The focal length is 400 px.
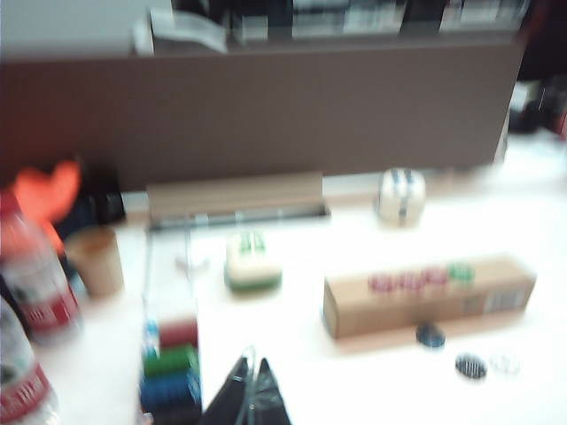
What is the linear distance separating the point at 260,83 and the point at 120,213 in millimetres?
390

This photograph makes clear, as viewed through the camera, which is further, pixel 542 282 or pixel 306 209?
pixel 306 209

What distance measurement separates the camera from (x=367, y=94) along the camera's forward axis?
819mm

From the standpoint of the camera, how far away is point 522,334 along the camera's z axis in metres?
0.556

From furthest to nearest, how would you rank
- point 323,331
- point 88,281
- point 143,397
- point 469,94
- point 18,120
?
1. point 469,94
2. point 18,120
3. point 88,281
4. point 323,331
5. point 143,397

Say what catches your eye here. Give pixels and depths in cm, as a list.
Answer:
- rectangular box (430, 292): 54.1 cm
- chip (430, 335): 55.6 cm

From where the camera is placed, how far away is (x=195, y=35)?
0.818 meters

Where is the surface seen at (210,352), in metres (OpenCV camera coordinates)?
(-0.108, 0.187, 0.541)

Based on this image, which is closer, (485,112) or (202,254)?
(202,254)

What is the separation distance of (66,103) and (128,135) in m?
0.120

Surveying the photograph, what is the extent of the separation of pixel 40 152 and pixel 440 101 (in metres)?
0.820

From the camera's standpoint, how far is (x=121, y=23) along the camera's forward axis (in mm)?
1412

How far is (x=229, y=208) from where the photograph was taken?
0.865 metres

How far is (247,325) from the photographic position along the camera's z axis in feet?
1.905

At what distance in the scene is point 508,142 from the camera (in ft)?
3.724

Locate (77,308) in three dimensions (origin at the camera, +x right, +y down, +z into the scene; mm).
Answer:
(-299, 133, 566)

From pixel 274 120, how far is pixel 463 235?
43.4 cm

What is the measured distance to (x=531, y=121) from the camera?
1.161 m
